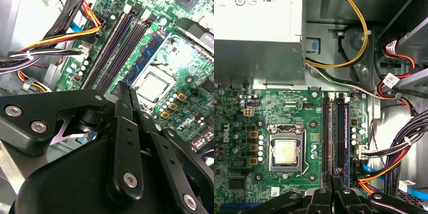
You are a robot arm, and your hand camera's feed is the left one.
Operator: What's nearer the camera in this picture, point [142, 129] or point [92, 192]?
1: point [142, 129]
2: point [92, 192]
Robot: 2
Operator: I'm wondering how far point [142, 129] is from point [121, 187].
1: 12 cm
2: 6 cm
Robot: 2
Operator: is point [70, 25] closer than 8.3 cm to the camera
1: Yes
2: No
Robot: 2
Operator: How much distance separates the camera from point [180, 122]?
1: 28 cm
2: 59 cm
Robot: 1
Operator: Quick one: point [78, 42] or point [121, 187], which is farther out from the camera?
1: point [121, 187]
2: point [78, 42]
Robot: 2
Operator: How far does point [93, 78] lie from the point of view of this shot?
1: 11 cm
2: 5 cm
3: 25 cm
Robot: 3
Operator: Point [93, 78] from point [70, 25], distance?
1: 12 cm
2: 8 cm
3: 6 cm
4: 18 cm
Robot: 2
